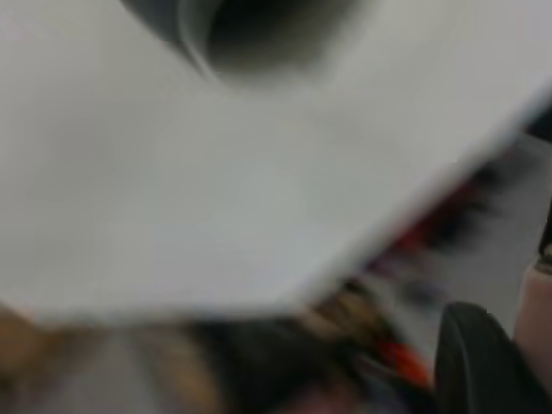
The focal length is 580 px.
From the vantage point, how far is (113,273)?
46.9 cm

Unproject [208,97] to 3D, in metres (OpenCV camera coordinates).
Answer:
(-0.043, -0.070, 0.372)

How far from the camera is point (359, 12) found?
395mm

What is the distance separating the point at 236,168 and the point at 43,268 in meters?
0.156

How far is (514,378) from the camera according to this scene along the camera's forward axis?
9.4 cm

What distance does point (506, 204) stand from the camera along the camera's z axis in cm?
145.9

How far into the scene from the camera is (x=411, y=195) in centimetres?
69.9

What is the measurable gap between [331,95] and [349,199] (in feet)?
0.604

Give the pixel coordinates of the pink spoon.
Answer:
(546,306)

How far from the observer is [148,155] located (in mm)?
381

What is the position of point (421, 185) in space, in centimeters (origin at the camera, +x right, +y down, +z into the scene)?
(17.4, -2.6, 69.0)

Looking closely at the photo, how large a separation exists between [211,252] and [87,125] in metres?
0.221

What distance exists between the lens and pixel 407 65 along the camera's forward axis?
47.6 cm

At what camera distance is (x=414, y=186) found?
2.235 ft

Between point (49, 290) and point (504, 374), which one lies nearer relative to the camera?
point (504, 374)

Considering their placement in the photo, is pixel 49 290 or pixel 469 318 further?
pixel 49 290

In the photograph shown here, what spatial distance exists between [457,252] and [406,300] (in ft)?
0.611

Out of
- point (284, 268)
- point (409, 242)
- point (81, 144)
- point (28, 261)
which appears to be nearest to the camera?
point (81, 144)
